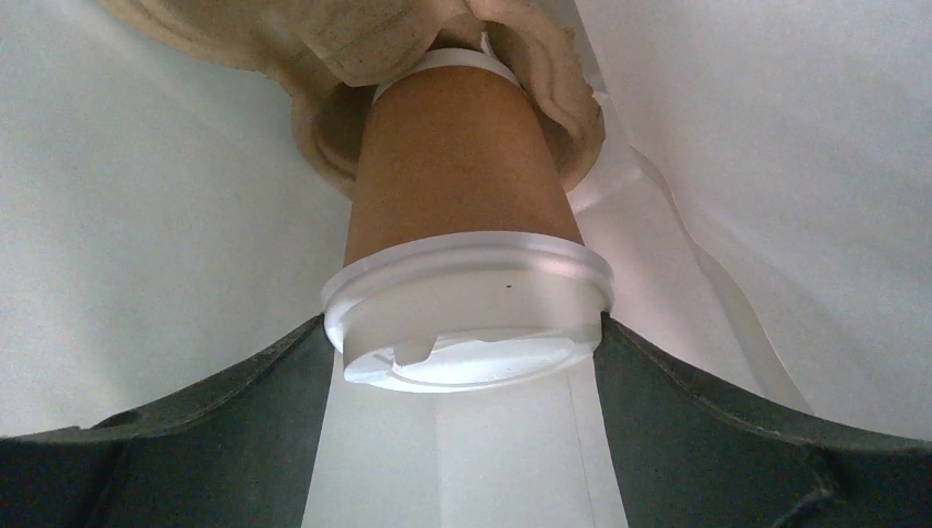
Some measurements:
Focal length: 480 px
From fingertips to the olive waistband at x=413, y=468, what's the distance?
I don't see any olive waistband in this image.
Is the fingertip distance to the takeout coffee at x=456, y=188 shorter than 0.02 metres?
No
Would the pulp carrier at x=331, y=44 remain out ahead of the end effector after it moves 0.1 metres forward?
No
